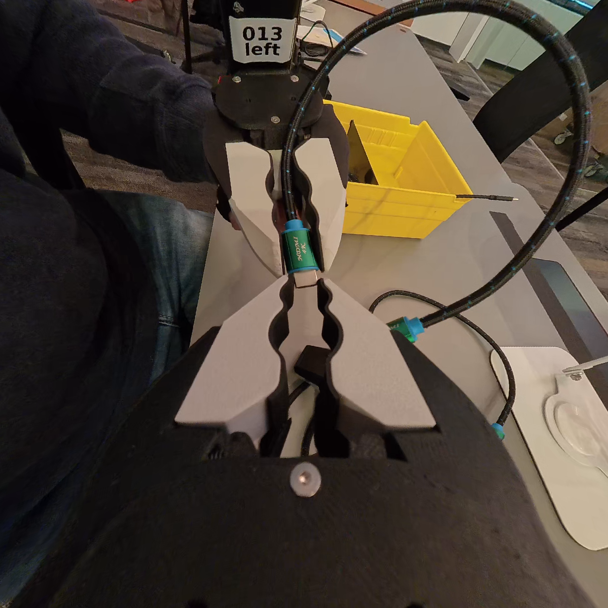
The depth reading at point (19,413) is 6 inches.
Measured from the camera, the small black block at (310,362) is 11 inches away.
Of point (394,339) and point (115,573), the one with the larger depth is point (394,339).
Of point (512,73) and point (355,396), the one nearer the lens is point (355,396).
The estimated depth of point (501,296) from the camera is 17 inches.
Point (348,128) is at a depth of 18 inches.
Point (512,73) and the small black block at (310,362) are 254 inches apart.
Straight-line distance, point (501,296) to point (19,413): 23 inches.
